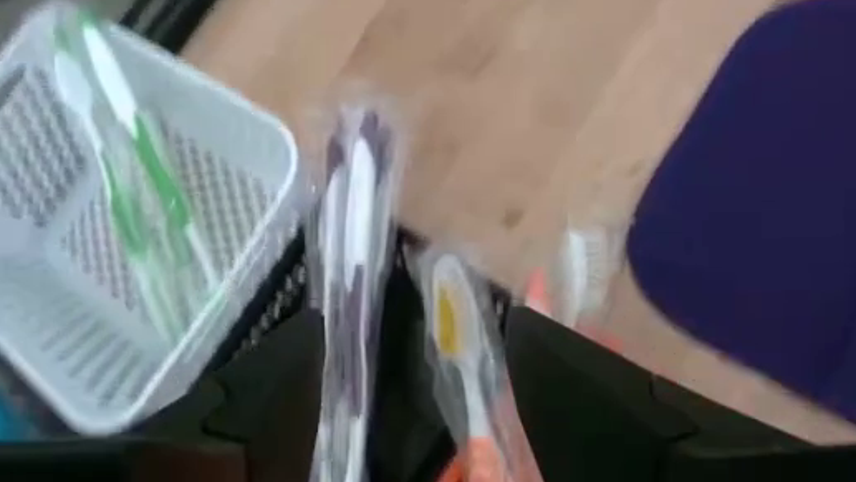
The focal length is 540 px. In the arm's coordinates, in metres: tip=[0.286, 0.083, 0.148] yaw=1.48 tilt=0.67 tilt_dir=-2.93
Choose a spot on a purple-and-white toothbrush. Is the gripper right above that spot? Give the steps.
Purple-and-white toothbrush: at (350, 252)
Going straight down, the gripper lands at: (449, 353)
Gap right in the picture ≈ -0.037 m
Gap up in the picture ≈ 0.039 m
Picture right, in the arm's axes = (cos(yaw), sin(yaw)) = (cos(1.48), sin(1.48)) = (0.091, 0.996)
Picture up, in the arm's axes = (-sin(yaw), cos(yaw)) = (-0.996, 0.091)
Move = gap right × picture right + gap up × picture up = -0.037 × (0.091, 0.996) + 0.039 × (-0.996, 0.091) = (-0.042, -0.033) m
Goal = tip + move = (0.286, 0.083) + (-0.042, -0.033) = (0.244, 0.050) m
Distance to move = √((-0.042)² + (-0.033)²) = 0.053 m
Lined up (within 0.02 m)? 0.053 ≥ 0.02, so no
